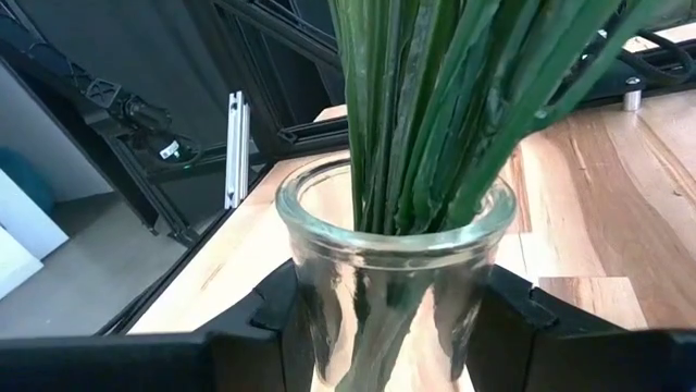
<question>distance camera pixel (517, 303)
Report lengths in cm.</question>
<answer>6.7 centimetres</answer>
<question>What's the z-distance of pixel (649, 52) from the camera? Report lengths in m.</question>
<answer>0.270 metres</answer>
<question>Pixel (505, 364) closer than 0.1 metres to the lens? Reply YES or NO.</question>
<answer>YES</answer>
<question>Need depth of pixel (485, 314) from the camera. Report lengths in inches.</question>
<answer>3.0 inches</answer>
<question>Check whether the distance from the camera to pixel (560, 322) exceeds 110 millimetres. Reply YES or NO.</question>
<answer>NO</answer>
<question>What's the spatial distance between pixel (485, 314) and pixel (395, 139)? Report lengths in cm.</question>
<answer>4.2 centimetres</answer>
